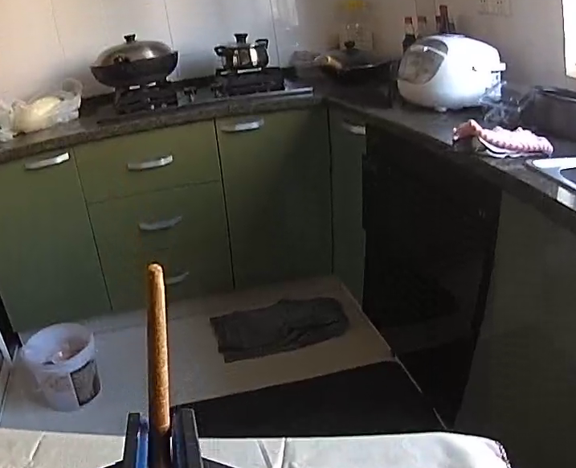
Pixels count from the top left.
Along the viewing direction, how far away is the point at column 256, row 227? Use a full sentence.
The distance from the camera to the point at column 256, row 227 is 182.3 centimetres.
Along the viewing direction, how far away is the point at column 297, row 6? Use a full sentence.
The distance from the camera to the point at column 297, row 6 is 208.3 centimetres.
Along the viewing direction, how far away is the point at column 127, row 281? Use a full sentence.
The distance from the camera to the point at column 127, row 281 is 175.0 centimetres.
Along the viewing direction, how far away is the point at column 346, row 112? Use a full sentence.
The distance from the camera to the point at column 346, row 112 is 156.7 centimetres.
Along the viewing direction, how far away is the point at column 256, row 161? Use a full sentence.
The distance from the camera to the point at column 256, row 161 is 171.3 centimetres.
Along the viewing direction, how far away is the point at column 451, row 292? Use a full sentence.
The distance from the camera to the point at column 451, row 292 is 117.9 centimetres.
